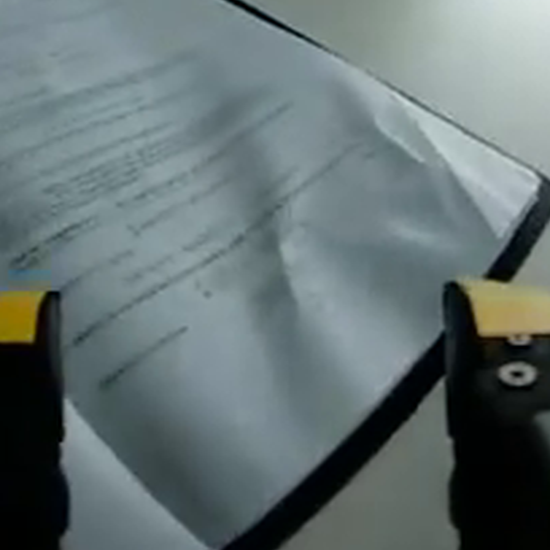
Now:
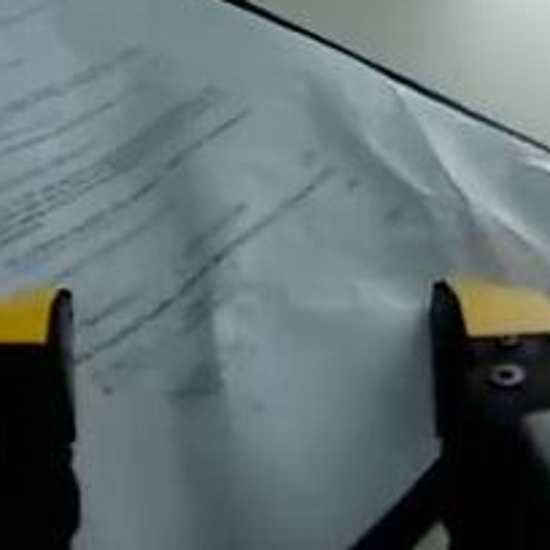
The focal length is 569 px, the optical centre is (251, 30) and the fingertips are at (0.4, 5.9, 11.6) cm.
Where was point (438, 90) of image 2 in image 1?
[423, 101]
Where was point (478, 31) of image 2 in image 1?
[451, 50]
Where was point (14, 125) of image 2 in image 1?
[100, 103]
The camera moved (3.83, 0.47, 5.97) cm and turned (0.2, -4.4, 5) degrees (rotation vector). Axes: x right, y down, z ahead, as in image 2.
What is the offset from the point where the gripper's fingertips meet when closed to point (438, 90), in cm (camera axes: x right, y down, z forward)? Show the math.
Same point in image 1: (423, 101)
Lens distortion: small
With the camera's turn undone = (423, 101) rotated by (-0.2, 4.4, -5) degrees = (478, 87)
Shift in x = 478 - 438 = 40 px
Pixels from centre = 478 - 251 = 227 px
Depth = (focal length * move right - pixels from centre * move ahead) / shift = (569 * 3.83 - 227 * 5.97) / 40 = (2179.27 - 1355.19) / 40 = 824.08 / 40 = 20.6 cm
Right of the camera: about 7.0 cm
Down from the camera: about 2.2 cm
Offset = (right, down, depth) - fingertips = (7.0, 2.2, 20.6) - (0.4, 5.9, 11.6) = (6.6, -3.7, 9.0) cm
Is that point where the fingertips would close? no
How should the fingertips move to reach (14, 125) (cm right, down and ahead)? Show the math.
Same point in image 1: (100, 103)
Lens distortion: too large to triangulate
Depth: about 17.9 cm
Right of the camera: about -8.0 cm
Down from the camera: about 3.2 cm
Offset = (right, down, depth) - fingertips = (-8.0, 3.2, 17.9) - (0.4, 5.9, 11.6) = (-8.4, -2.7, 6.3) cm
Is that point where the fingertips would close? no
